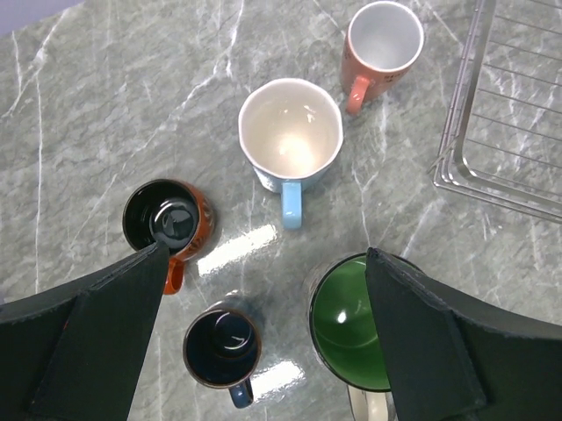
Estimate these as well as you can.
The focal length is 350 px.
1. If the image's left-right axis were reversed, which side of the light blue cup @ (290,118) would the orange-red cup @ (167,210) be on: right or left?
right
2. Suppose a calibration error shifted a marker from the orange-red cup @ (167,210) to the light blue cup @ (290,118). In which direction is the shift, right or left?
right
